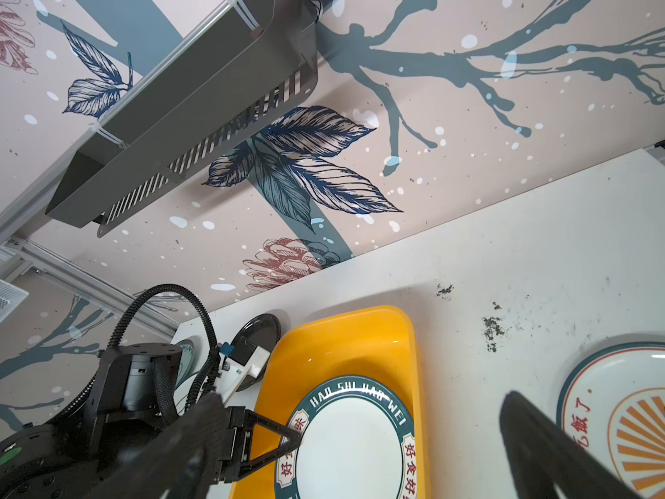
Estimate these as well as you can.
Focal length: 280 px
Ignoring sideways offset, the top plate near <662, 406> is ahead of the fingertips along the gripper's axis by 11.1 centimetres.
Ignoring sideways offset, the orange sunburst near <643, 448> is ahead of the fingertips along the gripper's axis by 8.9 centimetres.
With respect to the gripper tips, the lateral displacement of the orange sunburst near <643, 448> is 25.2 centimetres to the right.
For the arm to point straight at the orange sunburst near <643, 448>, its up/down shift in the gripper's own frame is 17.6 centimetres down.
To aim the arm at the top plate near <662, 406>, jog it 28.0 centimetres to the right and 15.4 centimetres down.
